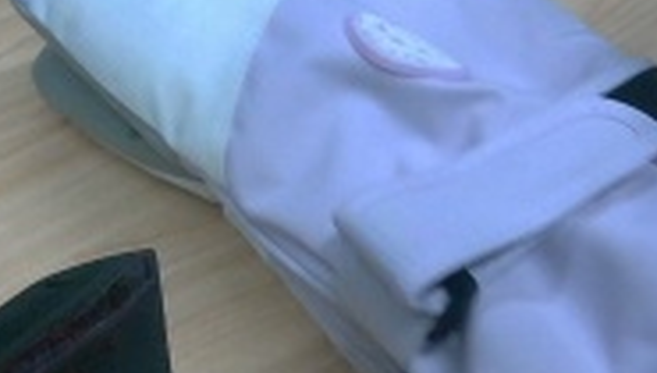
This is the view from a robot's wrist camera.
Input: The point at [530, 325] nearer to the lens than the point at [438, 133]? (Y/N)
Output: Y
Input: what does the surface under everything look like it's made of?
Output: it looks like light wood or a wood-grain laminate.
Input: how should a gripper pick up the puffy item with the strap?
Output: pinch a thick fold of it firmly and lift slowly, since it's soft and will flop.
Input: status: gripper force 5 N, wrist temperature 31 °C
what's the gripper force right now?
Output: 5 N
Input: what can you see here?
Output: lilac and pale blue gloves, a dark object at the lower left, a wood-look surface
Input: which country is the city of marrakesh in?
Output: morocco
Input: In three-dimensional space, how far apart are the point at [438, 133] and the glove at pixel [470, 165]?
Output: ~0.017m
